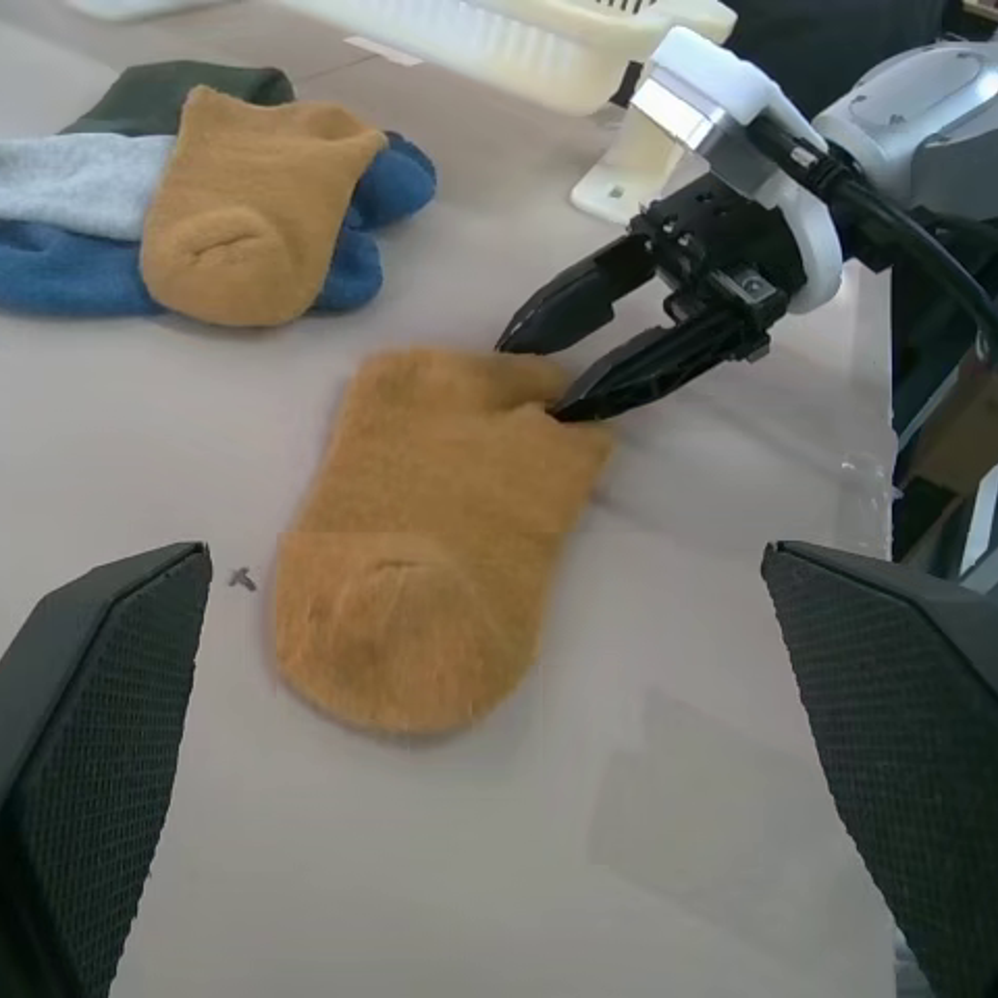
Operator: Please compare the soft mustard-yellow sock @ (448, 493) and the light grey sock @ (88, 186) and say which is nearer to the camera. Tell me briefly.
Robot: It looks like the soft mustard-yellow sock is nearer.
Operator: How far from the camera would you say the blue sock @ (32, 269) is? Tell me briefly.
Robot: I'd estimate 28.6 cm.
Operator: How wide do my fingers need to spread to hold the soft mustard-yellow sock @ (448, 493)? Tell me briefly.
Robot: 7.4 cm or so.
